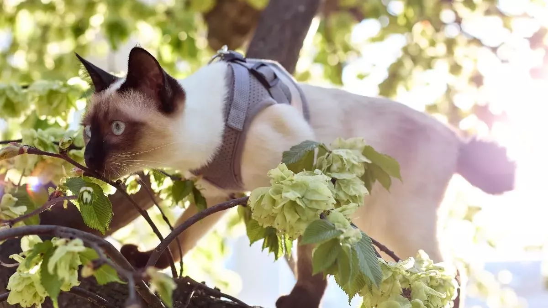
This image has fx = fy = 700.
Input: Quick one: depth of the gray harness? (Unit: cm)
Output: 68.5 cm
